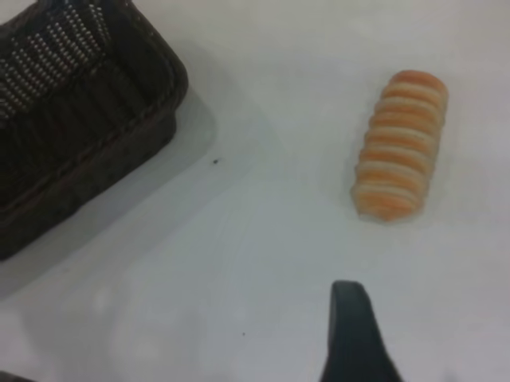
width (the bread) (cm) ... 6.4
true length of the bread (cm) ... 14.4
